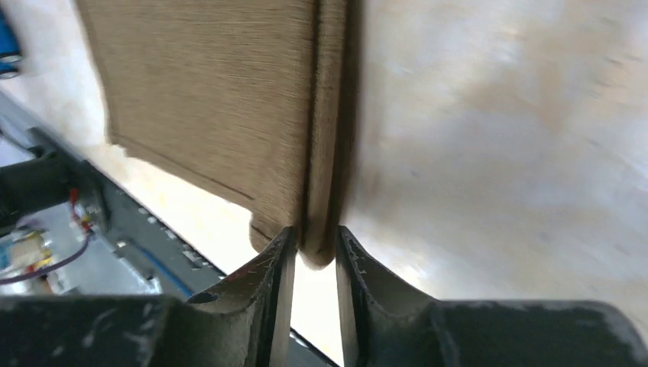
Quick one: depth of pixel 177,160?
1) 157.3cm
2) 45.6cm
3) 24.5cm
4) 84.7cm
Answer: 3
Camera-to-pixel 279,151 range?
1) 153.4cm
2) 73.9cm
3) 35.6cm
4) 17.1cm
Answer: 4
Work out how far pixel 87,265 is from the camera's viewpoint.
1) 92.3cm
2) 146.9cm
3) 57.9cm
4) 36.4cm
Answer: 3
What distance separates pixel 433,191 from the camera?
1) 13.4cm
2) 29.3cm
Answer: 1
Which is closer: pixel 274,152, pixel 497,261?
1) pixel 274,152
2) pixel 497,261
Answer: 2
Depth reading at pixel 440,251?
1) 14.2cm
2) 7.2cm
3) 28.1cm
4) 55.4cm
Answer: 1
